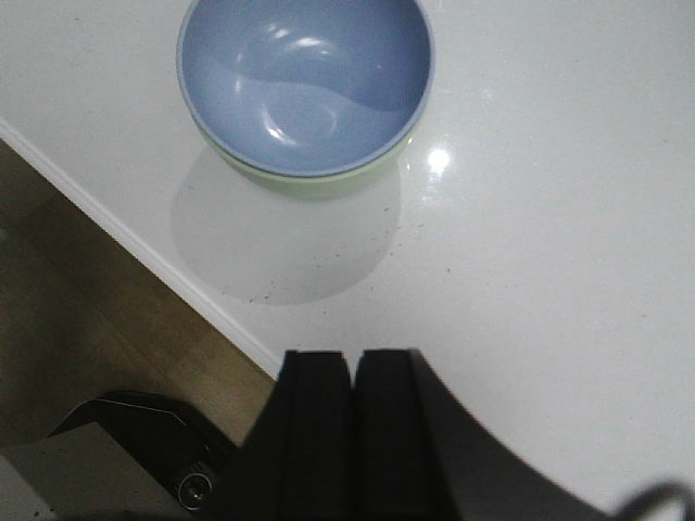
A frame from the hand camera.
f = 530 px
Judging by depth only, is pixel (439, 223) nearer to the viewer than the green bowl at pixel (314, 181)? no
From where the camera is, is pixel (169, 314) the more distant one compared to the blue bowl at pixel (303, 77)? yes
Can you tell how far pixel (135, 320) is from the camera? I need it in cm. 108 centimetres
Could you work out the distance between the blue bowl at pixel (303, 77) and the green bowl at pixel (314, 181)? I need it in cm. 10 centimetres
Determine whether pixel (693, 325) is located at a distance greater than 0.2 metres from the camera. yes
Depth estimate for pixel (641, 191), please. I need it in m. 0.33 metres
